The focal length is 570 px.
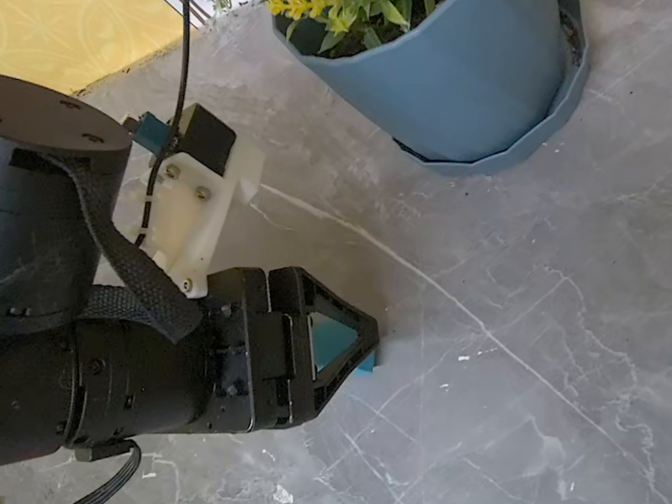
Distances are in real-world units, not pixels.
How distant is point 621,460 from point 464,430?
0.249 ft

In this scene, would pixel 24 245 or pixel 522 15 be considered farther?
pixel 522 15

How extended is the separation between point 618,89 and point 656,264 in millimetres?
102

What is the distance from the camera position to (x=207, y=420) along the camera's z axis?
0.768 feet

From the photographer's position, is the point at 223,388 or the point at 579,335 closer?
the point at 223,388

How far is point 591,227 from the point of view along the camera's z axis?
0.290 metres

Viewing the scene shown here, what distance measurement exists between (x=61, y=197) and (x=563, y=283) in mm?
233

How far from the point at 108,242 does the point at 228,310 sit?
0.072 metres

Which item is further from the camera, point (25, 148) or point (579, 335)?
point (579, 335)

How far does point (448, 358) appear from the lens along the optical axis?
1.017 feet

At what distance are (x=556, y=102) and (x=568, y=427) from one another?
16.6 centimetres

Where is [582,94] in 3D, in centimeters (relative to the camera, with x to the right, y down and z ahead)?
(14.6, -8.6, 32.0)

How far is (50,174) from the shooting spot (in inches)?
6.12

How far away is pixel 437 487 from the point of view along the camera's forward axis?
0.948ft

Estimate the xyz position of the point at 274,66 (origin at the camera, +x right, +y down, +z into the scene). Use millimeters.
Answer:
(-50, -150, 498)

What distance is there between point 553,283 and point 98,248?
0.219m

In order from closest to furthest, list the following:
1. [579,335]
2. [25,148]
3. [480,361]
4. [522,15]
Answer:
[25,148] < [522,15] < [579,335] < [480,361]

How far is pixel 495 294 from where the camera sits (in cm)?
30.8

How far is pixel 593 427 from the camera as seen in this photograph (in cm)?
25.6

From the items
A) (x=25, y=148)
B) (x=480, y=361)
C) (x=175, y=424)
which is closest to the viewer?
(x=25, y=148)

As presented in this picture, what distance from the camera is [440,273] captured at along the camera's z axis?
33.2 cm

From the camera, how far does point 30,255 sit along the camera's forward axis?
16.1 centimetres

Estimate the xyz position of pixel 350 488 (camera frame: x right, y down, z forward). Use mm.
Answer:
(10, 122, 317)
